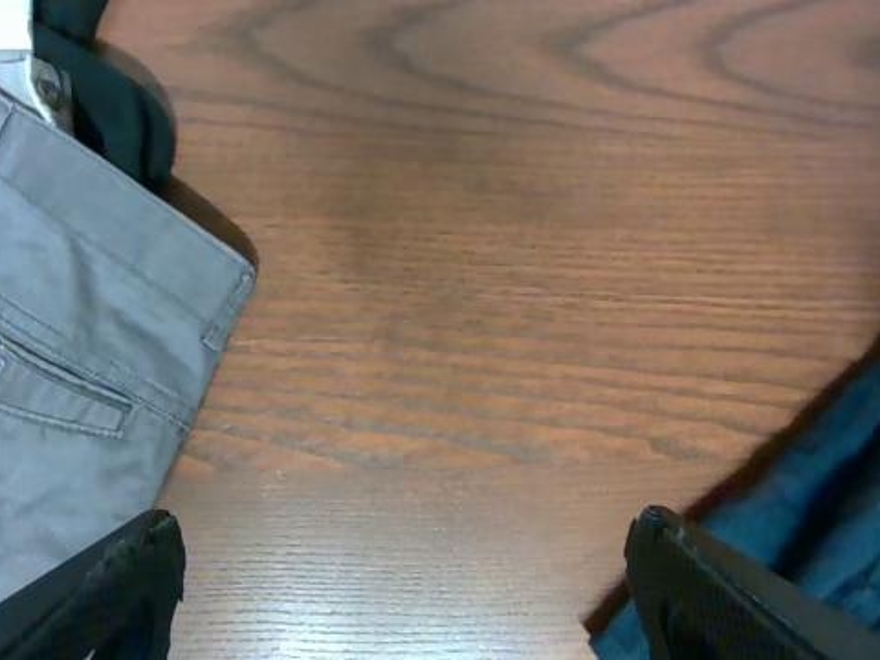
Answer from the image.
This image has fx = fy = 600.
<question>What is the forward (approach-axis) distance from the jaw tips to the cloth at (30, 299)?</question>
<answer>Approx. 19.4cm.</answer>
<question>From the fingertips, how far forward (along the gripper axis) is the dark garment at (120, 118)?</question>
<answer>Approx. 25.9cm.</answer>
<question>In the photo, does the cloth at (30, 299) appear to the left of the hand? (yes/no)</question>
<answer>Yes.</answer>
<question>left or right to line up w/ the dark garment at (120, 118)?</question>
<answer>Left.</answer>
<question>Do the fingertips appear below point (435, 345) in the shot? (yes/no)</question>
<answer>Yes.</answer>
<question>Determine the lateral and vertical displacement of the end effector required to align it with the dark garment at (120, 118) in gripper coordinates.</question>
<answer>Left: 15.2cm / up: 3.5cm.</answer>
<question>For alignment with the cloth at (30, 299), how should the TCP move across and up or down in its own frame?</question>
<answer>Left: 18.4cm / down: 4.1cm.</answer>
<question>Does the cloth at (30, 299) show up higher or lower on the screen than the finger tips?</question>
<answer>Higher.</answer>
